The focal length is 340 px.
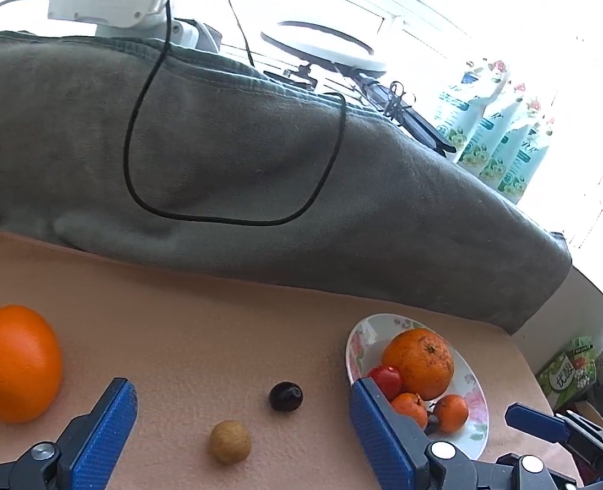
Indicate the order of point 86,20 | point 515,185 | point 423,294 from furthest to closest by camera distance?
point 515,185 → point 423,294 → point 86,20

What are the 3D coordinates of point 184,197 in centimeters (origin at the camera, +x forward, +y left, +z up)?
(26.0, 9.3, 4.0)

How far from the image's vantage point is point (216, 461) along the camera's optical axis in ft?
0.592

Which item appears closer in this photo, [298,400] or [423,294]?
[298,400]

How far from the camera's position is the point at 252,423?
216 millimetres

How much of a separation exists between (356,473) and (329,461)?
25 mm

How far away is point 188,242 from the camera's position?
27.6 cm

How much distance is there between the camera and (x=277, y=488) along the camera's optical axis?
180 millimetres

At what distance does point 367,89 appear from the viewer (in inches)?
17.29

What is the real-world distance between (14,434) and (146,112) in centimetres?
23.6

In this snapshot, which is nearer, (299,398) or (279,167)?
(299,398)

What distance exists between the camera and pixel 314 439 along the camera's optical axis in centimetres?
22.4

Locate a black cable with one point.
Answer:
(126,146)

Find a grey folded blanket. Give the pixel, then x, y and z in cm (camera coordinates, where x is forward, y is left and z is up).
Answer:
(194,158), at (24.0, 7.8, 6.7)

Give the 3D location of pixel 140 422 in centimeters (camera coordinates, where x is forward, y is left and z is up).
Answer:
(17.9, 10.2, -11.4)

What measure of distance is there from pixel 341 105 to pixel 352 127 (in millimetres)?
23

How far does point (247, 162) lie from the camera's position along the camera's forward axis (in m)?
0.256

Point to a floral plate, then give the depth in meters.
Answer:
(473, 422), 0.277 meters

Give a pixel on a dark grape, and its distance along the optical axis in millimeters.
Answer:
(284, 396), 228 millimeters

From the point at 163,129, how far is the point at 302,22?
53.8 centimetres

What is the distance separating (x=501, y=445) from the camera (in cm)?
29.2
